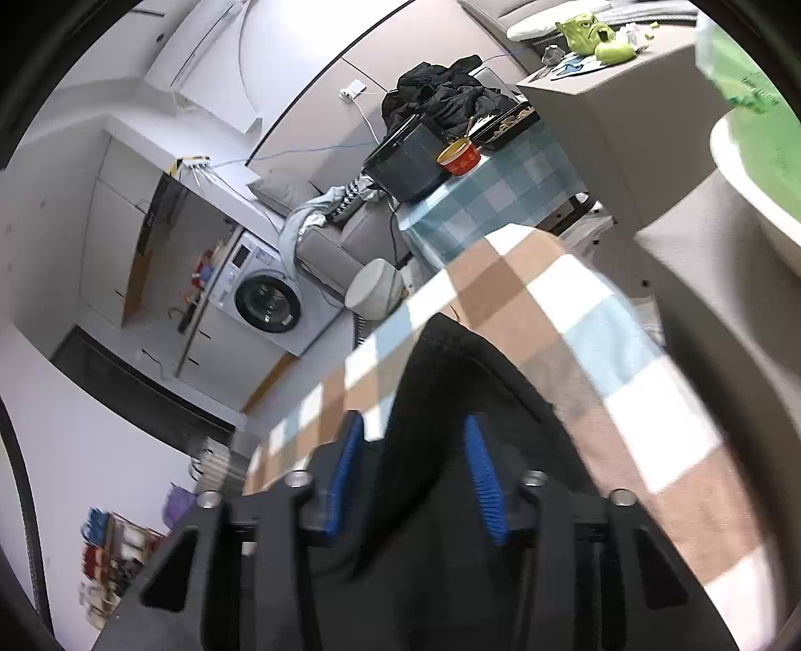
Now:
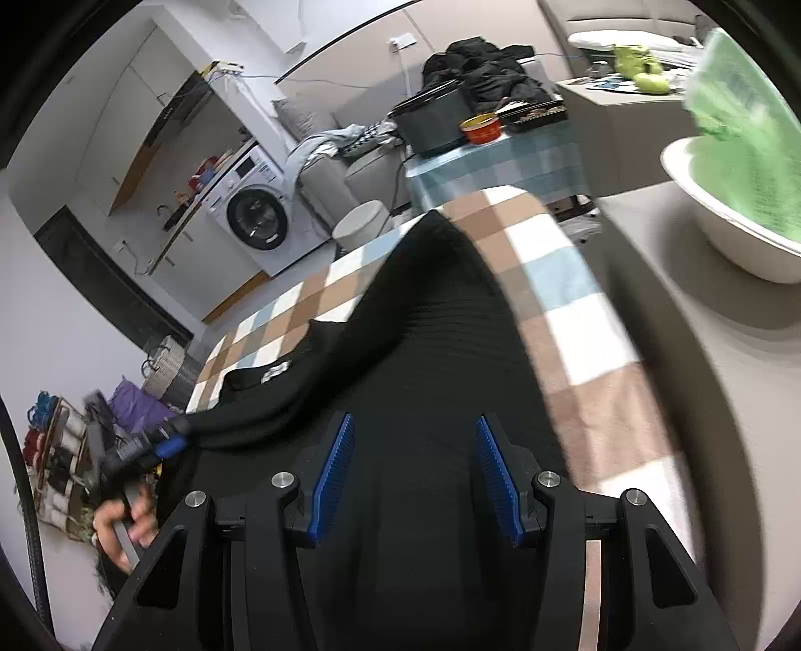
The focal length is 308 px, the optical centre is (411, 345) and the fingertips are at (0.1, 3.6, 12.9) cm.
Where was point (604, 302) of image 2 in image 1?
[671, 370]
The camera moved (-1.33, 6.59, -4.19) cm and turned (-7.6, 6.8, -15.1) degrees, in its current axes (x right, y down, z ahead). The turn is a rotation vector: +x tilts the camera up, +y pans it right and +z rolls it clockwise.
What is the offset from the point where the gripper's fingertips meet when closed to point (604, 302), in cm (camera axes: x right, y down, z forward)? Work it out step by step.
In image 1: (671, 370)
Lens distortion: too large to triangulate
Depth ≈ 19.8 cm
Right of the camera ≈ 14.6 cm
Down from the camera ≈ -3.2 cm
Offset = (right, down, depth) − fingertips = (14.6, -3.2, 19.8) − (0.1, 3.6, 12.9) = (14.5, -6.8, 6.9) cm
Would the fingertips close on that exact spot? no
